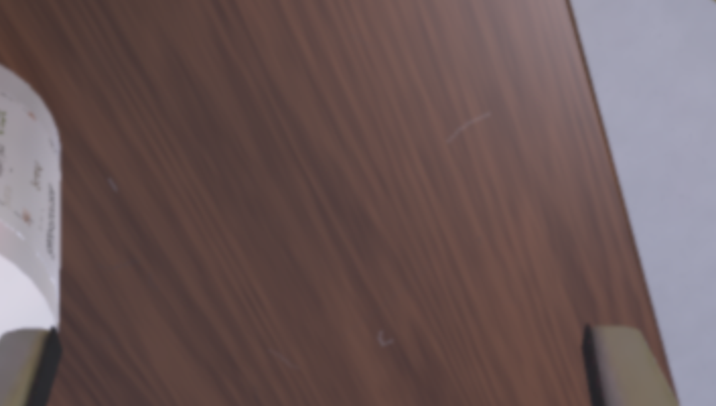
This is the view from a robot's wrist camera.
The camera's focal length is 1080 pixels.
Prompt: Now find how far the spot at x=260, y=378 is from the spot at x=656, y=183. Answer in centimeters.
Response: 116.2 centimeters.

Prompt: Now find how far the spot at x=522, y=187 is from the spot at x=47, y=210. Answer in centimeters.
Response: 16.3 centimeters.

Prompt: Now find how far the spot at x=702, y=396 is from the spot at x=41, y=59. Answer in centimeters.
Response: 156.8 centimeters.

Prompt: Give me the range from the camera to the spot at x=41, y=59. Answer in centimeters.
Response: 30.6 centimeters.

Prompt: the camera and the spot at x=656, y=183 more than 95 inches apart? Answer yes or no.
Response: No.

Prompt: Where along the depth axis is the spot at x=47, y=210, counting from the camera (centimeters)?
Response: 27.0 centimeters.

